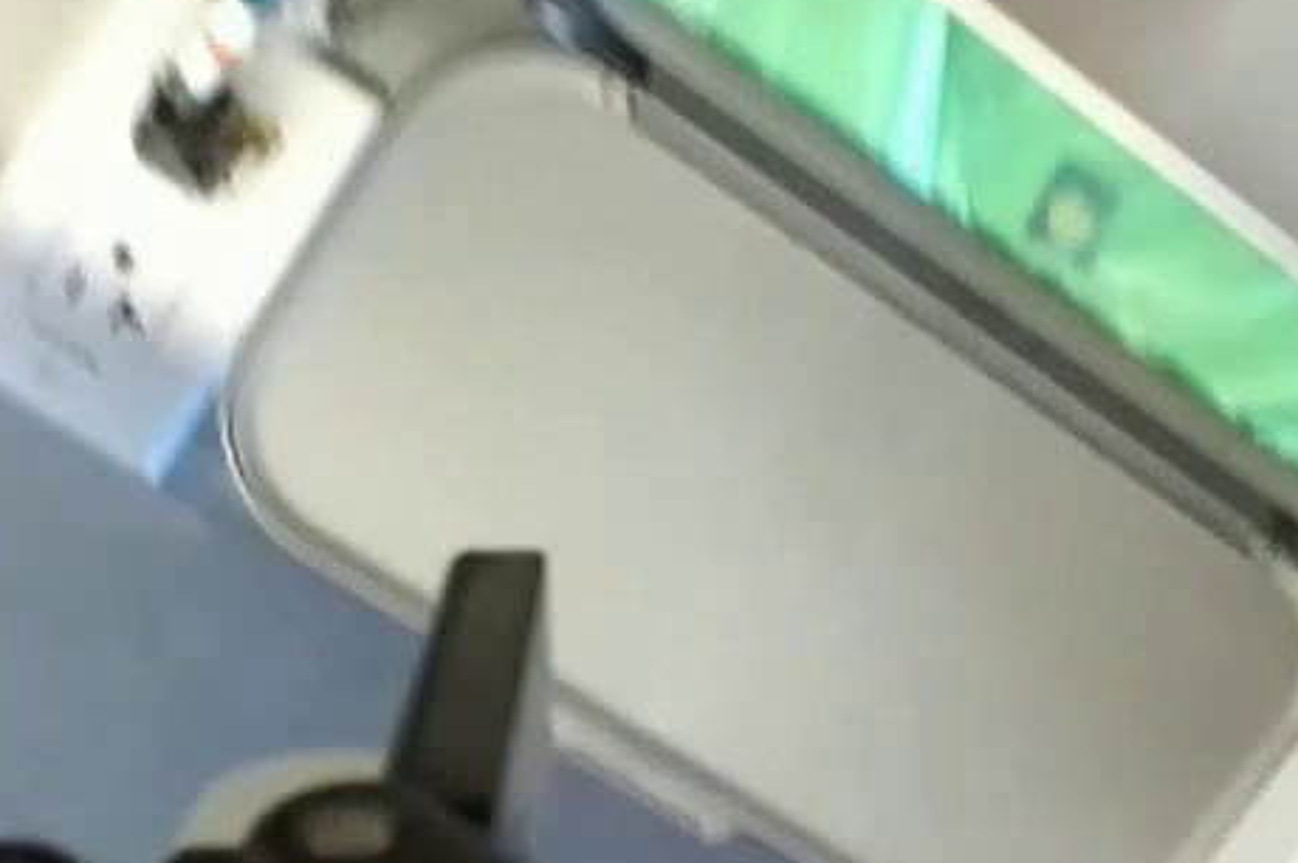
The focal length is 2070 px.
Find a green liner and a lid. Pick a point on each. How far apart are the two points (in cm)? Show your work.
Green liner: at (1115, 210), depth ≈ 32.7 cm
Lid: at (780, 494), depth ≈ 57.1 cm
Gap across the image ≈ 7.0 cm
Depth gap = 57.1 − 32.7 = 24.4 cm
Total distance = √(gap across the image² + depth gap²) = √(7.0² + 24.4²) = 25.4 cm
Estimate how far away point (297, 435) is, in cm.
53.7
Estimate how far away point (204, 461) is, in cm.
53.0
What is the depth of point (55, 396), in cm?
51.8
